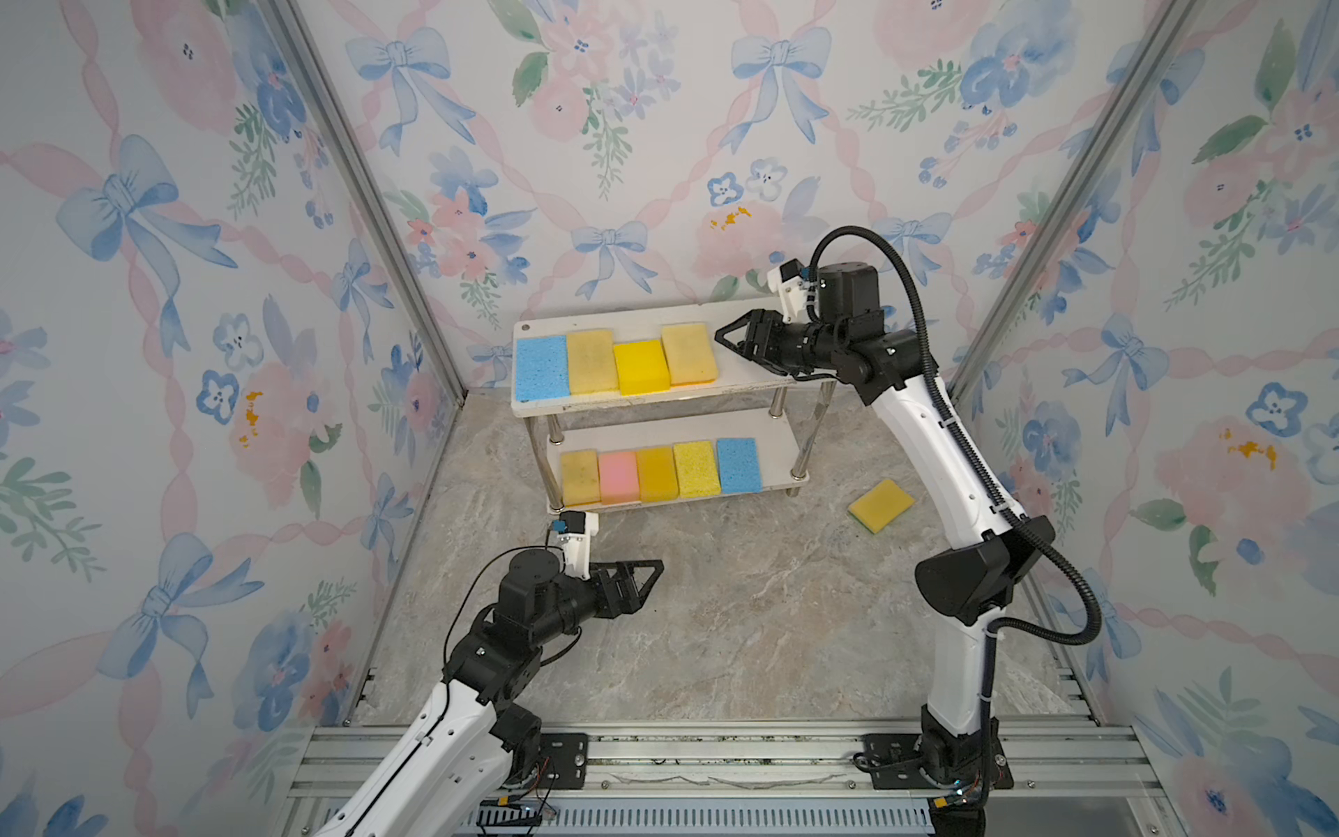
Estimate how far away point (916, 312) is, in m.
0.55
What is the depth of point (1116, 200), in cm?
82.5
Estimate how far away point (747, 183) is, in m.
0.90
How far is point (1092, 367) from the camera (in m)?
0.86
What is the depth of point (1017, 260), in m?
1.00
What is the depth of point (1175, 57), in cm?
72.5
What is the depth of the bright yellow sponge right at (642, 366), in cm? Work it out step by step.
True size ≈ 7.4 cm
Opposite edges: (617, 369), (668, 363)
Size in pixels = √((668 − 617)² + (369 − 363)²) = 51 px
Focal length ≈ 520 px
Depth = focal length × true size / size in pixels = 520 × 7.4 / 51 = 75.5 cm
